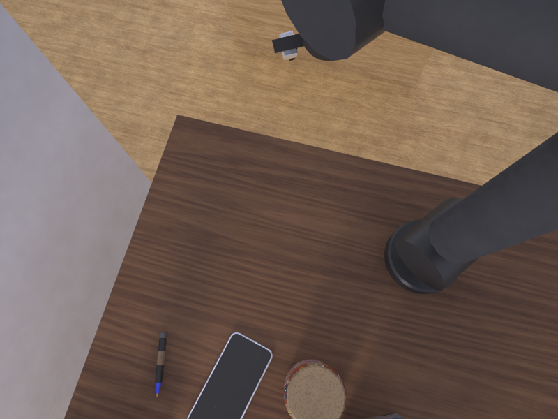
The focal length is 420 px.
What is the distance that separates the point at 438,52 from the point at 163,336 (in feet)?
5.593

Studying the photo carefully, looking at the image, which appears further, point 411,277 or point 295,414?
point 411,277

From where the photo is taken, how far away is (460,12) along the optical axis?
10.24 inches

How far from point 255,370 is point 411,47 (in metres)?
1.378

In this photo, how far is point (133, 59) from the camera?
186.3 cm

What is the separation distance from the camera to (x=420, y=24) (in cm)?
28.2

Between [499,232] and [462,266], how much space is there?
0.564ft

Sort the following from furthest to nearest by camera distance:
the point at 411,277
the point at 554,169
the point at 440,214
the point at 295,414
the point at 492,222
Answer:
1. the point at 411,277
2. the point at 440,214
3. the point at 295,414
4. the point at 492,222
5. the point at 554,169

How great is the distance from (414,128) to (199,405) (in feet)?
4.673

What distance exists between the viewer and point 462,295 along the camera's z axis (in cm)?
72.6

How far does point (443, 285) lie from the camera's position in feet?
1.943

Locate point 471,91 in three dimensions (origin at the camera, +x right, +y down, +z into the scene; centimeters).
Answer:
(81.4, -49.6, 179.3)

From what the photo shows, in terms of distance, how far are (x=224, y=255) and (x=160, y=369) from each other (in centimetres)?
21.0

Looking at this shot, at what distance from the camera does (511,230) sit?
414 mm

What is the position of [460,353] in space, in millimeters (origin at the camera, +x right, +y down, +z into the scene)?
(298, 237, 698)

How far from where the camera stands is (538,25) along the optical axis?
0.239m

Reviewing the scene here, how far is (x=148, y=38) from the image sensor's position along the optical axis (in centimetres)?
189.4

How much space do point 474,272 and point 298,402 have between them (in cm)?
38.7

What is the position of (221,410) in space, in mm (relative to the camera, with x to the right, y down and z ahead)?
(-91, 318, 670)

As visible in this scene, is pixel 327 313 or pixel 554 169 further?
pixel 327 313

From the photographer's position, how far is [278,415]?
67.5cm

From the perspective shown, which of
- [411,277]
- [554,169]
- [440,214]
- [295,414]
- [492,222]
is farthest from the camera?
[411,277]

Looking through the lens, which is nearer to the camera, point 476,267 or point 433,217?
point 433,217
